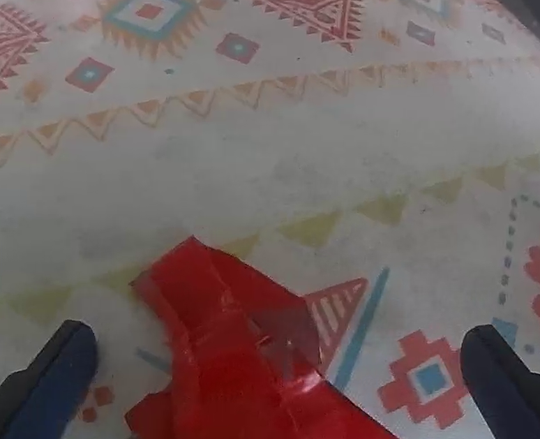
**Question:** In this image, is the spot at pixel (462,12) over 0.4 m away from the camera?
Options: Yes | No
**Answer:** No

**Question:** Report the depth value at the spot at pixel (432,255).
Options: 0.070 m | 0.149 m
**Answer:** 0.149 m

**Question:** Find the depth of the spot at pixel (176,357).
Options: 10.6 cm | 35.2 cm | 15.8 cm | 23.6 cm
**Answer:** 10.6 cm

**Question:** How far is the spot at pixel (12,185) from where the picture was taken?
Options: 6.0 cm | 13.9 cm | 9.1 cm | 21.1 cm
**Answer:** 13.9 cm

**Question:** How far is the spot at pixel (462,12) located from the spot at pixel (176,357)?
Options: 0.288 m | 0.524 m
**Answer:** 0.288 m

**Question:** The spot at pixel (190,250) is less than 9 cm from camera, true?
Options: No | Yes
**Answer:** No

